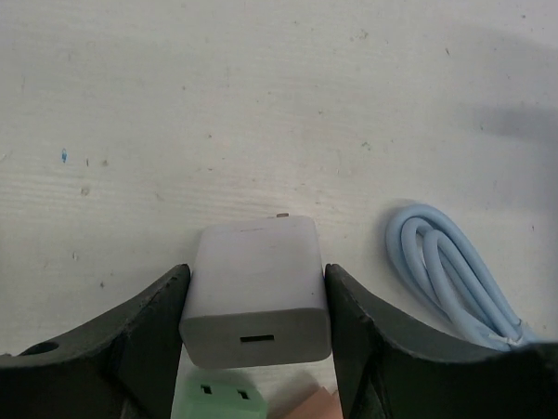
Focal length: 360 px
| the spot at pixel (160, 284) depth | 12.1 cm. |
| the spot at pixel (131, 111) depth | 18.0 cm. |
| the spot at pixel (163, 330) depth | 10.5 cm. |
